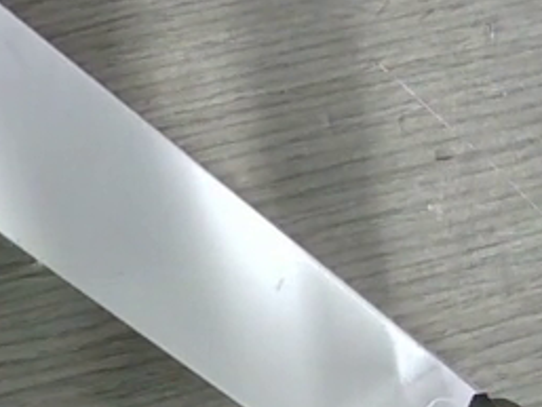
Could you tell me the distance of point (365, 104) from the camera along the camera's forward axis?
0.18m

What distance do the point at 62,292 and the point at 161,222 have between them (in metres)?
0.03

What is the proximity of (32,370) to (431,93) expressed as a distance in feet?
0.31

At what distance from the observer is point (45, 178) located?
5.76 inches

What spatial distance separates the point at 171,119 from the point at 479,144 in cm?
6.1

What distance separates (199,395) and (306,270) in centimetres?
4.0

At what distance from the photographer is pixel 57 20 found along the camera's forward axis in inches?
6.38

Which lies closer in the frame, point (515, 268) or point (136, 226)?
point (136, 226)

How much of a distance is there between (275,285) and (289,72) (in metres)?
0.04

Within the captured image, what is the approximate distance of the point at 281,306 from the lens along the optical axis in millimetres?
160

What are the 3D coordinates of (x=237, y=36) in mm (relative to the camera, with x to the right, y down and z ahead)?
(-6, -30, 170)

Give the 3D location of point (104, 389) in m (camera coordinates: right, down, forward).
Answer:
(-0.033, 0.037, 0.176)

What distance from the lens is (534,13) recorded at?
18.2 centimetres

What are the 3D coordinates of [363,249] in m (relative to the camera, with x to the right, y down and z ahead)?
(0.018, 0.010, 0.183)

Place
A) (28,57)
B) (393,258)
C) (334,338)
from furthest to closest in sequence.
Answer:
(393,258)
(334,338)
(28,57)

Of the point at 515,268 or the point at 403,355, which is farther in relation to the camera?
the point at 515,268

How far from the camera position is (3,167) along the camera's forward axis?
14.4cm

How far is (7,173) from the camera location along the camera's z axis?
14.5cm

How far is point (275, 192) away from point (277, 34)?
29 millimetres

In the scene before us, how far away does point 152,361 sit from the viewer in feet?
0.58

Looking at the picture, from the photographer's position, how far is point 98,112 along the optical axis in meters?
0.15

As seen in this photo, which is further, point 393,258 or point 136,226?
point 393,258

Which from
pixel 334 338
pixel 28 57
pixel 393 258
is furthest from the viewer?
pixel 393 258
